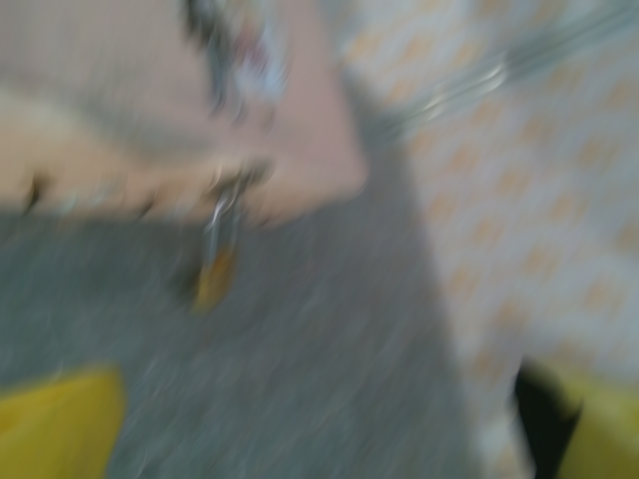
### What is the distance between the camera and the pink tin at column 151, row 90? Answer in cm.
14.4

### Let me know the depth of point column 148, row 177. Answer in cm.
17.5

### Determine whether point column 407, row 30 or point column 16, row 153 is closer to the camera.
point column 16, row 153

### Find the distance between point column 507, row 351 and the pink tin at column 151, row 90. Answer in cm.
64.3

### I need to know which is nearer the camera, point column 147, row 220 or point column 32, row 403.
point column 32, row 403

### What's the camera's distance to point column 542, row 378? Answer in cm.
8.0

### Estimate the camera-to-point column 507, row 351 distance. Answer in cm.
61.8

